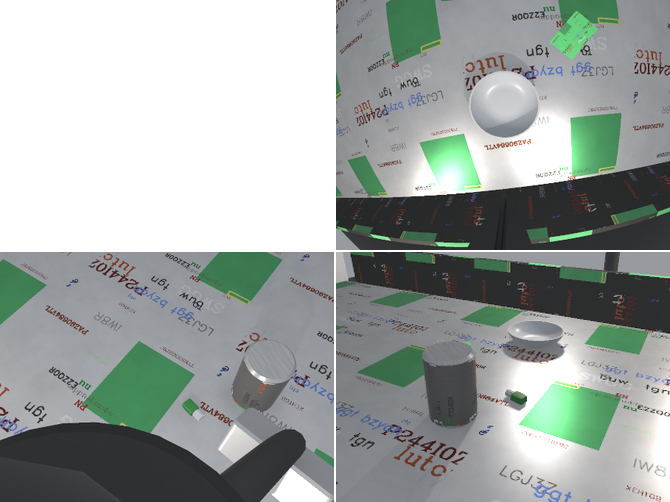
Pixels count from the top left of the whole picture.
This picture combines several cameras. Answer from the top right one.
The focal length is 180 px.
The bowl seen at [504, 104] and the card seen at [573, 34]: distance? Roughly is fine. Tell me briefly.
Straight line: 0.19 m.
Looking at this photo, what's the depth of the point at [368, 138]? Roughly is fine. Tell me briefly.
About 0.41 m.
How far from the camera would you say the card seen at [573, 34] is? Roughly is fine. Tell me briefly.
Roughly 0.29 m.
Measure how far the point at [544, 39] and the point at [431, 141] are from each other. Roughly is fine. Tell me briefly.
Just about 0.32 m.
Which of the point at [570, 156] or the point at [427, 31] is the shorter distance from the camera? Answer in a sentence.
The point at [427, 31] is in front.
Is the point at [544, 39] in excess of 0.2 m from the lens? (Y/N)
Y.
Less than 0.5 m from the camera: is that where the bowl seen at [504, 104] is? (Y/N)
Y.
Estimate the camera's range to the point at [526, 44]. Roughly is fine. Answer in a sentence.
The camera is 0.31 m from the point at [526, 44].
